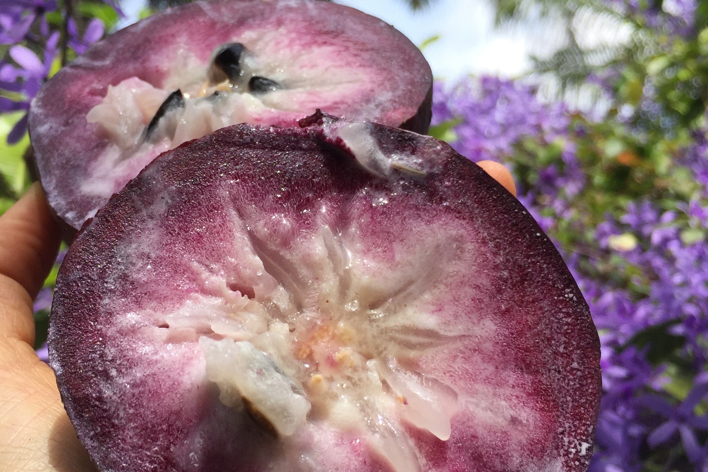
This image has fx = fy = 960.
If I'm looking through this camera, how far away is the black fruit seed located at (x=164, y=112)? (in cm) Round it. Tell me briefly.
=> Approximately 17 cm.
